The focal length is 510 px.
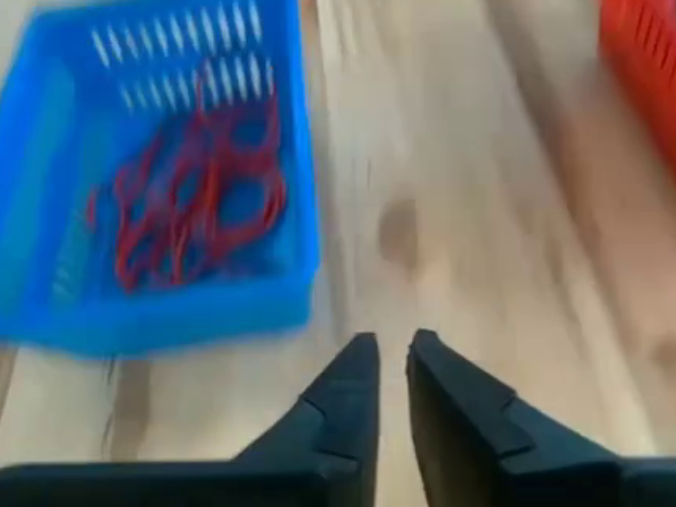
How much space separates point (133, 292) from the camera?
0.200m

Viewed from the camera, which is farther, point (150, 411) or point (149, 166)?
point (149, 166)

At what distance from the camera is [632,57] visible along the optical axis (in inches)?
7.95

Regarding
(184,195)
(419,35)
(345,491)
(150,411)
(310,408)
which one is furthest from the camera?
(419,35)

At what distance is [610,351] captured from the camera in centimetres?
16.7

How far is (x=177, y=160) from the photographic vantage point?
23.4 centimetres

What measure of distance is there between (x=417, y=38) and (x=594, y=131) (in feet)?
0.333

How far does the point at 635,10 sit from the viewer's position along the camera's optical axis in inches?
7.40

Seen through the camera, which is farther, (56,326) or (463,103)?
(463,103)

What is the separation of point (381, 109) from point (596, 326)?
0.438ft

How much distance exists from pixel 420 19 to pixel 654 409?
0.701ft

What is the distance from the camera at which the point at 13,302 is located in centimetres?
17.1

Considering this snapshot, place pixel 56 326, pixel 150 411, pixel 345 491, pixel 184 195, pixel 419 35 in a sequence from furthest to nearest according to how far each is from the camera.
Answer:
pixel 419 35 → pixel 184 195 → pixel 150 411 → pixel 56 326 → pixel 345 491

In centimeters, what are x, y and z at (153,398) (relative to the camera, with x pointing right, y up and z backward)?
(-6.6, -5.2, -18.3)

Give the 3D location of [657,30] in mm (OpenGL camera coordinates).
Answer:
(111, 77, -176)

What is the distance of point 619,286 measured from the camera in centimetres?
17.9

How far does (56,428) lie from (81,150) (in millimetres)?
116

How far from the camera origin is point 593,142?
0.698 feet

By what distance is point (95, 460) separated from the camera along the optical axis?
175 mm

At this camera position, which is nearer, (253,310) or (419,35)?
(253,310)

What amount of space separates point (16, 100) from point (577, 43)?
245 mm

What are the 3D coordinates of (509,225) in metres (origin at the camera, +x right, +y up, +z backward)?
(0.067, 0.011, -0.198)

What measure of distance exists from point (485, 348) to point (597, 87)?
0.448 ft
